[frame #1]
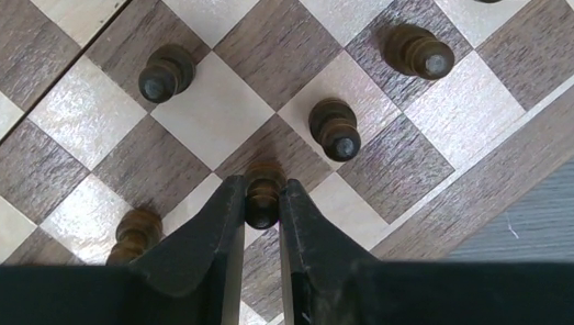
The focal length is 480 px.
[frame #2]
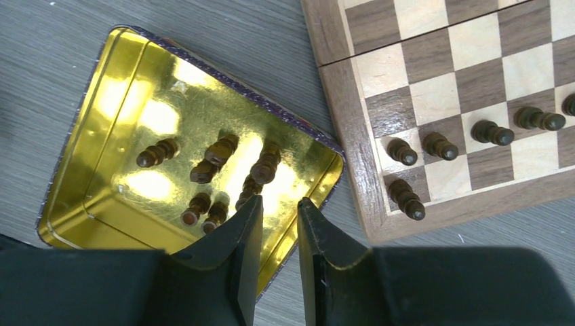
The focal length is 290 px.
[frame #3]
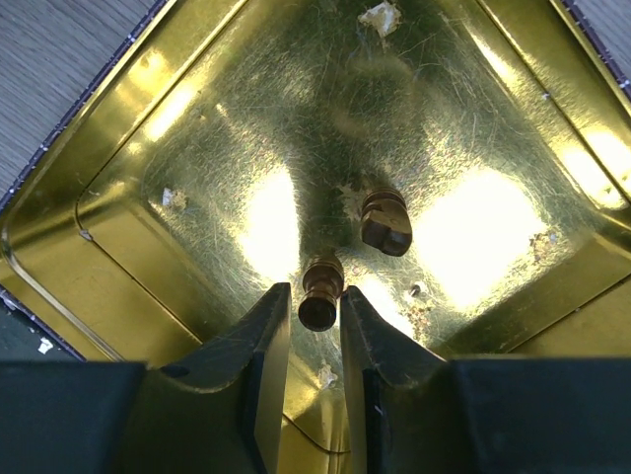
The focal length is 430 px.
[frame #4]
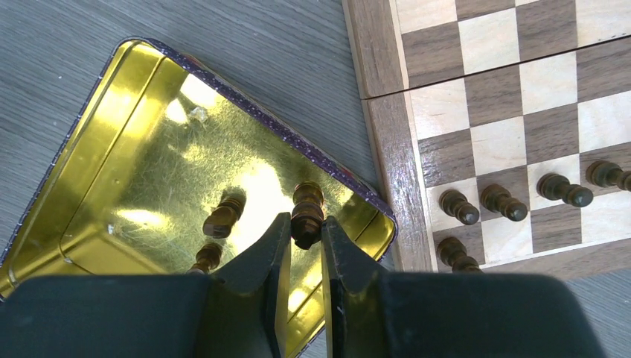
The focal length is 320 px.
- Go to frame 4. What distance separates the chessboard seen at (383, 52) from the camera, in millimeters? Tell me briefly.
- 174 millimeters from the camera.
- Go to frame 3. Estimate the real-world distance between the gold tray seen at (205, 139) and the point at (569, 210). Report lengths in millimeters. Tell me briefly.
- Around 138 millimeters.
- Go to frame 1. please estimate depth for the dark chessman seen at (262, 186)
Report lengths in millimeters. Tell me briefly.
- Depth: 150 millimeters.
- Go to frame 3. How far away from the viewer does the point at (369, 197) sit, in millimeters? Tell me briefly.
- Roughly 157 millimeters.
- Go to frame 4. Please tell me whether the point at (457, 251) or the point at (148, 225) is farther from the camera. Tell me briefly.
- The point at (148, 225) lies farther out.
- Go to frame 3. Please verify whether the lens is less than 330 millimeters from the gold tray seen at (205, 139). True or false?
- True
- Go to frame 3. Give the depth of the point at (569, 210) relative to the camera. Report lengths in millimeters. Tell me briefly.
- Around 156 millimeters.
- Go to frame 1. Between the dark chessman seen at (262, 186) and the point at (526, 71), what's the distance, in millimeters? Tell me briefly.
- Looks like 95 millimeters.
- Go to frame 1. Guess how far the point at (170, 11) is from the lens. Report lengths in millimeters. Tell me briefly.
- I'd say 146 millimeters.
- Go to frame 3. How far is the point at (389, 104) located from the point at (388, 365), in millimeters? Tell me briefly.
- About 103 millimeters apart.
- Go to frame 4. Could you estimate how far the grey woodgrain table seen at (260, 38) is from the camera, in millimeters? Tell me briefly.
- Looks like 196 millimeters.
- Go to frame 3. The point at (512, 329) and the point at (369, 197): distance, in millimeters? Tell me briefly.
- 82 millimeters
